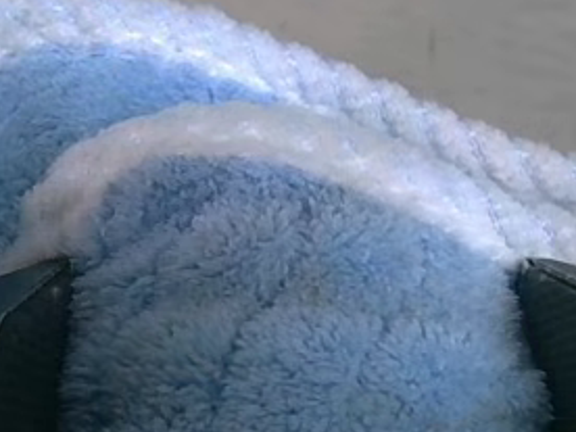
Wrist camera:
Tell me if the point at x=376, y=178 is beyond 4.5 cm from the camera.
Yep
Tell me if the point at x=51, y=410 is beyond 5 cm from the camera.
Yep
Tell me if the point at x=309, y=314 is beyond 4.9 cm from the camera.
Yep
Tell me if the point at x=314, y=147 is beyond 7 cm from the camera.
Yep
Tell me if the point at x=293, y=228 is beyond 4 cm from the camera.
Yep
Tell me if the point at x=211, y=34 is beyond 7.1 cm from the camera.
Yep
